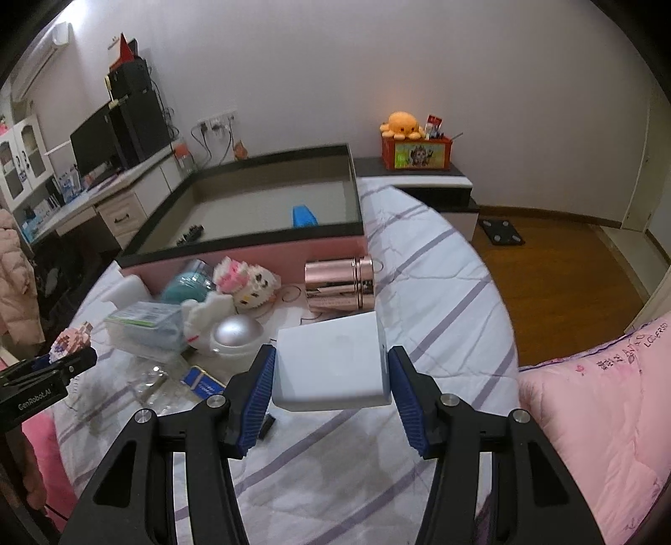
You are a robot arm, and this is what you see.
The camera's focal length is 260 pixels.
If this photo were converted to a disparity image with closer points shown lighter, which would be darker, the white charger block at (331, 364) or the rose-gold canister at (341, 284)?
the rose-gold canister
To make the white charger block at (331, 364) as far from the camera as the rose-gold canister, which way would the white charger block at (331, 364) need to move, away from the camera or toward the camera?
away from the camera
